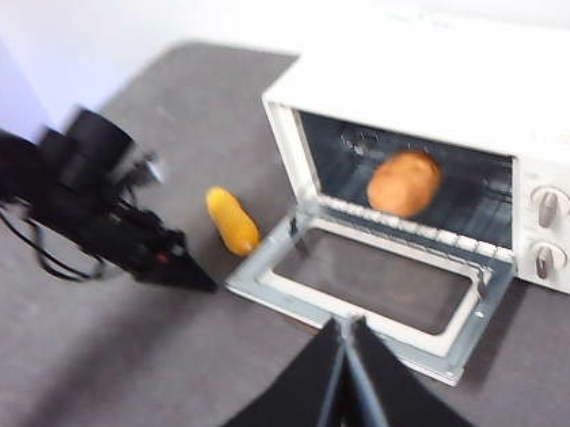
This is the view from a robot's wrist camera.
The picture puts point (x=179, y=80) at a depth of 1.151 meters.
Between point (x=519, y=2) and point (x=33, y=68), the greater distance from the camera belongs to point (x=33, y=68).
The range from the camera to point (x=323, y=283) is 0.742 meters.
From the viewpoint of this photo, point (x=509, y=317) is 0.642 meters away.
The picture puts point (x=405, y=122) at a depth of 0.588 meters.
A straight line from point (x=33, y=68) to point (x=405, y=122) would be 1.301 meters long.
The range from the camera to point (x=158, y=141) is 1.031 meters.
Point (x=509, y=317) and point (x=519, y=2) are 0.456 meters apart.
